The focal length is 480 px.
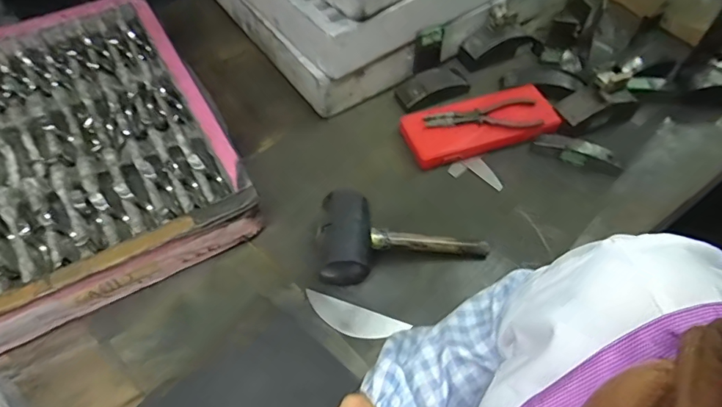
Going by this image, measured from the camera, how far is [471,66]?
3.048 ft

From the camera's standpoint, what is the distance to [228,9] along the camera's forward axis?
96.3 cm

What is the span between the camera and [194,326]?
2.023ft

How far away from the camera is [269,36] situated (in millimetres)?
860

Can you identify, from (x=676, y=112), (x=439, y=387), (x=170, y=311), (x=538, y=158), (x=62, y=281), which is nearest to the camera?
(x=439, y=387)

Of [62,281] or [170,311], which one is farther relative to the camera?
[170,311]

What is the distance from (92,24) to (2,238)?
0.431 meters

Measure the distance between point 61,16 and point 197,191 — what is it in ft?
1.512

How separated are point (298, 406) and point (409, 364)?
183 mm

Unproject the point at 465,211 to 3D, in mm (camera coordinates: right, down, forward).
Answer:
(161, 13, 743)

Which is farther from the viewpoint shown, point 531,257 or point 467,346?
point 531,257

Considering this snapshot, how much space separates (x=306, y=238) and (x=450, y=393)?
1.014ft

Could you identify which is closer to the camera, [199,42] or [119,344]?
[119,344]

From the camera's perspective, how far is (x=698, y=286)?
212 mm

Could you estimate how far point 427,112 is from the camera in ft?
2.595

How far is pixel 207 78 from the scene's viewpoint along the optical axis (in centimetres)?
90.3

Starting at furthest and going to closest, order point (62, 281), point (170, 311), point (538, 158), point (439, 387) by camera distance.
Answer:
1. point (538, 158)
2. point (170, 311)
3. point (62, 281)
4. point (439, 387)

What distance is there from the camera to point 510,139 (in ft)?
2.665

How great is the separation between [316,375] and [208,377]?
127 mm

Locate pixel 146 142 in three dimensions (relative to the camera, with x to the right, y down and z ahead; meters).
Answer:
(-0.316, -0.089, 0.712)

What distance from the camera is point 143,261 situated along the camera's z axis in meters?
0.594

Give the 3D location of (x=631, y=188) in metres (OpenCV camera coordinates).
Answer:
(0.436, -0.024, 0.781)

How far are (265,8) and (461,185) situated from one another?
1.457 feet
